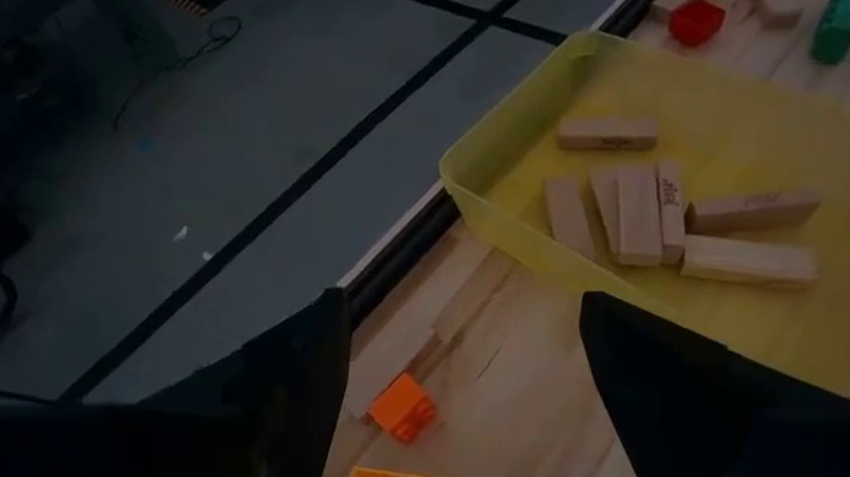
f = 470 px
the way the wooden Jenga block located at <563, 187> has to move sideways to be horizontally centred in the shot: left.
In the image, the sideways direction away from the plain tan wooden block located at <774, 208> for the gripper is left.
